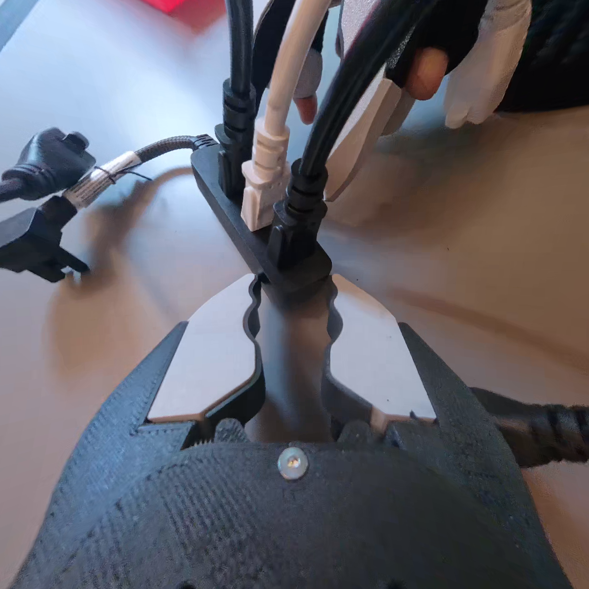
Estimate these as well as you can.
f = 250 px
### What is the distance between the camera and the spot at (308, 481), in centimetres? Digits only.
4.7

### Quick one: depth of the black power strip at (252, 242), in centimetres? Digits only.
13.8

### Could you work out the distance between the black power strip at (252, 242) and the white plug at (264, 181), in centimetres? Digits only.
3.5

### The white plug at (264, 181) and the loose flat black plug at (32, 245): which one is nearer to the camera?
white plug

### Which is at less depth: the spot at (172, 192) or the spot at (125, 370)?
spot at (125, 370)

